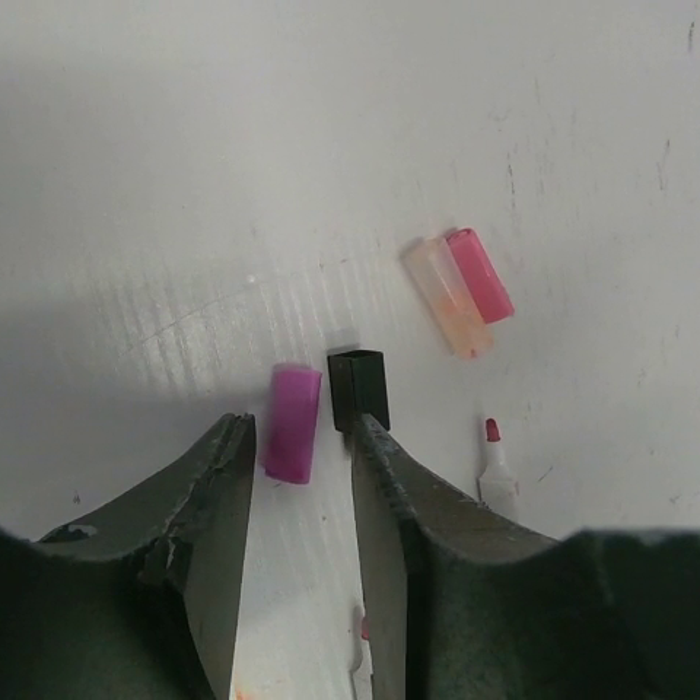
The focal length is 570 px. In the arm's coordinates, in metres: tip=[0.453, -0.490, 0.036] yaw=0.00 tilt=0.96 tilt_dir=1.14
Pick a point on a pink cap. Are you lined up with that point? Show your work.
Pink cap: pixel (481, 280)
Spot straight below the gripper: (296, 424)
Offset right in the image ≈ 0.061 m
Offset up in the image ≈ 0.040 m
Image right, in the arm's axes = (cos(yaw), sin(yaw)) = (cos(0.00), sin(0.00)) = (1.000, 0.000)
Image up, in the arm's axes = (-sin(yaw), cos(yaw)) = (0.000, 1.000)
Move = offset right × image right + offset up × image up = 0.061 × (1.000, 0.000) + 0.040 × (0.000, 1.000) = (0.061, 0.040) m
Goal = tip + move = (0.453, -0.490) + (0.061, 0.040) = (0.514, -0.450) m
Distance to move = √(0.061² + 0.040²) = 0.073 m
Lined up (within 0.02 m)? 0.073 ≥ 0.02, so no
